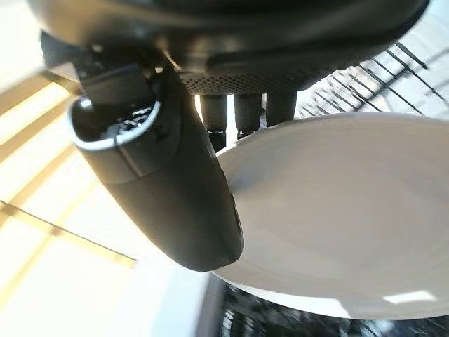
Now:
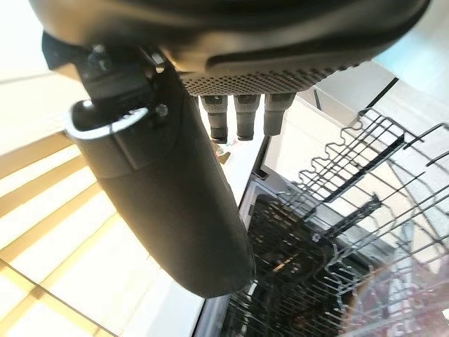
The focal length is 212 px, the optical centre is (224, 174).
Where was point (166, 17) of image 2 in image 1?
on the gripper
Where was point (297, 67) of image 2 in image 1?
on the gripper
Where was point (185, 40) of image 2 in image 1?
on the gripper
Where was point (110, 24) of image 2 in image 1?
on the gripper
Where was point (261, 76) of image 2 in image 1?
on the gripper
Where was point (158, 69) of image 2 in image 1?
on the gripper
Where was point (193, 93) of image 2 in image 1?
on the gripper
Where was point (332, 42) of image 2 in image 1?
on the gripper
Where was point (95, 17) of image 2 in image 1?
on the gripper
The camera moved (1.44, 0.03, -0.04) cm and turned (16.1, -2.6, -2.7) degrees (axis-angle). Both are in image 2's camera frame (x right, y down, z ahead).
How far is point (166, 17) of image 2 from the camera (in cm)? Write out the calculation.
In image 1: it moves with the camera, so can't triangulate
Depth by eye ≈ 4.2 cm
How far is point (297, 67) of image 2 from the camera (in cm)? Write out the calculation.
In image 1: it moves with the camera, so can't triangulate
Depth by eye ≈ 5.9 cm
